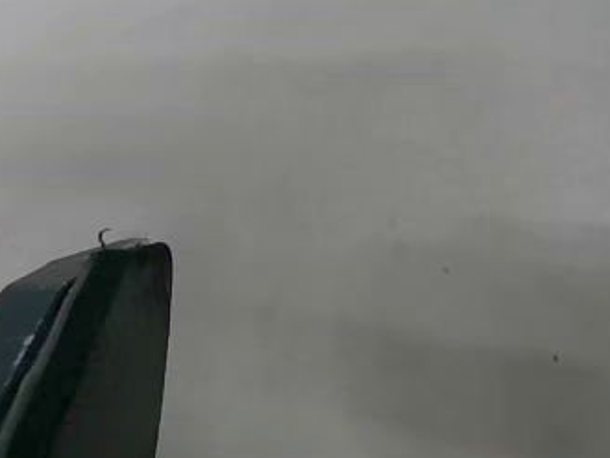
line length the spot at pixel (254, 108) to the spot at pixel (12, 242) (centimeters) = 6.4
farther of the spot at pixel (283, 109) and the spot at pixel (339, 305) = spot at pixel (283, 109)
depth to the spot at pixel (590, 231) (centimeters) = 11.9
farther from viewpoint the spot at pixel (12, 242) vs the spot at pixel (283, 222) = spot at pixel (12, 242)
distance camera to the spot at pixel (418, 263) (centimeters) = 12.9
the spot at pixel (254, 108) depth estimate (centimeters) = 16.6
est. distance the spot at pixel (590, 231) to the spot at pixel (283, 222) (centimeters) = 5.8
